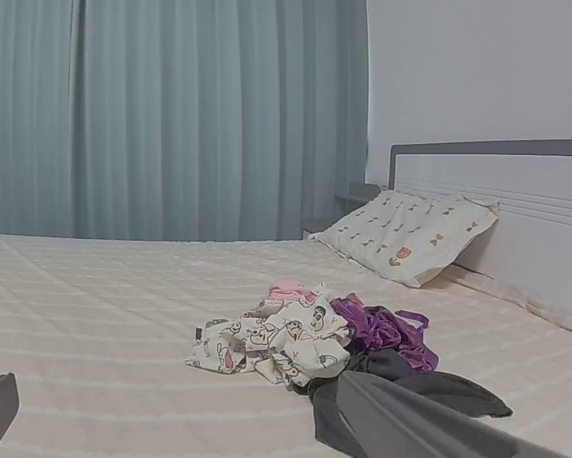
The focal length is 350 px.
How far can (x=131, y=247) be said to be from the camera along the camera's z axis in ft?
4.336

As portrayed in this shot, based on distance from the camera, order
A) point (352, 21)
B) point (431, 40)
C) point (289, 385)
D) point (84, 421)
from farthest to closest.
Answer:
point (352, 21) > point (431, 40) > point (289, 385) > point (84, 421)

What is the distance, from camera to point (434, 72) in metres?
1.417

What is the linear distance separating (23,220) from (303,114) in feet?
5.486

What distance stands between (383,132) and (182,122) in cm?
104.6

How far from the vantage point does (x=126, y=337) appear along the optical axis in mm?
641

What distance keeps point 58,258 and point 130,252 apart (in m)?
0.279

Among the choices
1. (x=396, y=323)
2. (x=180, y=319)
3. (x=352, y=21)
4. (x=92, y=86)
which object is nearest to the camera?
(x=396, y=323)

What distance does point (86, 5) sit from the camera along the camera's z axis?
1441 millimetres

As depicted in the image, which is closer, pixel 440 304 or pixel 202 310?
pixel 202 310

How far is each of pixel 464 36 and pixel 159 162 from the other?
1.486 m

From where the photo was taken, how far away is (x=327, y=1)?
5.944 ft

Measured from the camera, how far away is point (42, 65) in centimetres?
143.4

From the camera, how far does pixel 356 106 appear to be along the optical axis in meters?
1.974

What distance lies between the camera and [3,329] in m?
0.561

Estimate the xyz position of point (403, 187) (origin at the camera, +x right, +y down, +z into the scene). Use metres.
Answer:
(0.537, -0.183, 1.627)

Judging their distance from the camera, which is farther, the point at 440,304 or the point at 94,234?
the point at 94,234

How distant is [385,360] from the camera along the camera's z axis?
60.7cm

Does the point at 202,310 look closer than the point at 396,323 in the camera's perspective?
No

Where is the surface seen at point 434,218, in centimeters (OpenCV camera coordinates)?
(50.2, -3.2, 120.0)

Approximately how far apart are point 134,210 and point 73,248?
1.773 feet

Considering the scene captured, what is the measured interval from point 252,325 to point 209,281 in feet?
1.421

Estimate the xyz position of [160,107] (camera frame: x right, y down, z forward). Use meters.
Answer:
(-0.622, -0.628, 1.661)
